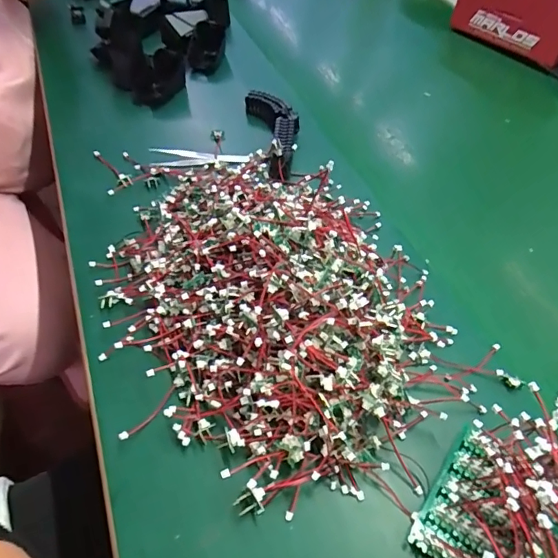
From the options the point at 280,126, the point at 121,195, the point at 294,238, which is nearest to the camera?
the point at 294,238

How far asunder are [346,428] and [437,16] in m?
1.143

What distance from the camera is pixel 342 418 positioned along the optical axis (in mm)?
313

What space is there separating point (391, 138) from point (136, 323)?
3.767 ft

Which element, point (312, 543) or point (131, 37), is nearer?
point (312, 543)

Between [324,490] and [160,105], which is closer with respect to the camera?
[324,490]

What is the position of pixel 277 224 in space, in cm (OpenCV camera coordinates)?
(-0.1, -4.1, 36.5)

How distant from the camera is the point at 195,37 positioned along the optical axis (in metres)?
0.666

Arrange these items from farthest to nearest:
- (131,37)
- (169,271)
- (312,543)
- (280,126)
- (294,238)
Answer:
(131,37)
(280,126)
(169,271)
(294,238)
(312,543)

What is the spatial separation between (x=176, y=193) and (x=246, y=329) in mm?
202

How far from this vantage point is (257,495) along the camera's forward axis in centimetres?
29.2

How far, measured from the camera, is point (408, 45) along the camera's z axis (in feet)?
3.948

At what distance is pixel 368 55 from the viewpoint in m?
1.227

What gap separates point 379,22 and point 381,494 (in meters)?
1.175

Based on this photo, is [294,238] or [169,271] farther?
[169,271]

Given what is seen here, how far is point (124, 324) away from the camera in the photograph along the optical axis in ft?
1.230

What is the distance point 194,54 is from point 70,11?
0.247m

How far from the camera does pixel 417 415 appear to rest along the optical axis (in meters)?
0.344

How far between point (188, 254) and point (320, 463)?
0.188 meters

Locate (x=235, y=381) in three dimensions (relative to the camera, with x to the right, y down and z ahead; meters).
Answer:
(-0.031, 0.072, 0.341)

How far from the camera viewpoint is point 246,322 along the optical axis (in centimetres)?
32.9

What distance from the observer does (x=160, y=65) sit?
612 millimetres

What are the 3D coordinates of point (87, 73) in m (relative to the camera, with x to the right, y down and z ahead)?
(-0.256, -0.275, 0.647)
